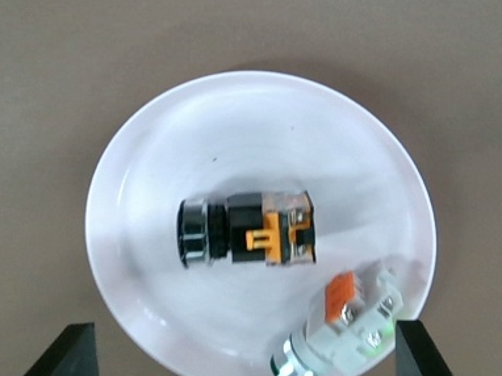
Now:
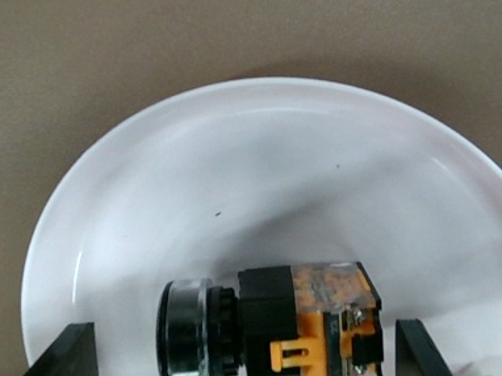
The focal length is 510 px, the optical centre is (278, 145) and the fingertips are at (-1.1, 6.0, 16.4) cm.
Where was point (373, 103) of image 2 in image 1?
[313, 88]
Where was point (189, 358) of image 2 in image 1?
[197, 244]
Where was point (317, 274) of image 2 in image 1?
[278, 197]
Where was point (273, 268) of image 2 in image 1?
[250, 194]
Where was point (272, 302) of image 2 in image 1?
[248, 211]
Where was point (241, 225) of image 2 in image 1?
[230, 166]
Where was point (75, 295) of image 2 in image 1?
[119, 213]
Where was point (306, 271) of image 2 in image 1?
[271, 195]
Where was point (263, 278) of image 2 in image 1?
[243, 197]
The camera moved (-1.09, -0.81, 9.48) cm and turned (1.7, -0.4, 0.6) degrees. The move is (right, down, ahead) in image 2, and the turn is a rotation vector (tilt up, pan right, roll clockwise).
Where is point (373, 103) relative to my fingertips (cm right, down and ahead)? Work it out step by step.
In image 1: (313, 88)
Lens distortion: small
Corrected for the turn = (313, 88) rotated by (-1.7, 0.4, -0.6) degrees = (316, 103)
Disparity in x = 316 - 373 = -57 px
Pixels from centre = 316 - 278 = 38 px
Depth = (focal length · move right - pixels from centre · move ahead) / disparity = (510 · (-1.09) - 38 · 9.48) / (-57) = (-555.9 - 360.24) / (-57) = -916.14 / (-57) = 16.1 cm
Right of the camera = (x - centre x) · depth / focal length = (373 - 278) · 16.1 / 510 = 3.0 cm
Down from the camera = (y - centre y) · depth / focal length = (103 - 145) · 16.1 / 510 = -1.3 cm
From the fingertips = (right, down, depth) - fingertips = (3.0, -1.3, 16.1) - (-1.1, 6.0, 16.4) = (4.1, -7.3, -0.3) cm
Would closing now pinch that exact spot? no
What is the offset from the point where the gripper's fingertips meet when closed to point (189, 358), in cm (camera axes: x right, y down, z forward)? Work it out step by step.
In image 1: (197, 244)
Lens distortion: small
Corrected for the turn = (197, 244) rotated by (-1.7, 0.4, -0.6) degrees = (201, 261)
Disparity in y = 261 - 358 = -97 px
Pixels from centre = 261 - 145 = 116 px
Depth = (focal length · move down - pixels from centre · move ahead) / disparity = (510 · (-0.81) - 116 · 9.48) / (-97) = (-413.1 - 1099.68) / (-97) = -1512.78 / (-97) = 15.6 cm
Right of the camera = (x - centre x) · depth / focal length = (189 - 278) · 15.6 / 510 = -2.7 cm
Down from the camera = (y - centre y) · depth / focal length = (358 - 145) · 15.6 / 510 = 6.5 cm
From the fingertips = (right, down, depth) - fingertips = (-2.7, 6.5, 15.6) - (-1.1, 6.0, 16.4) = (-1.6, 0.5, -0.8) cm
Would closing now pinch that exact spot? yes
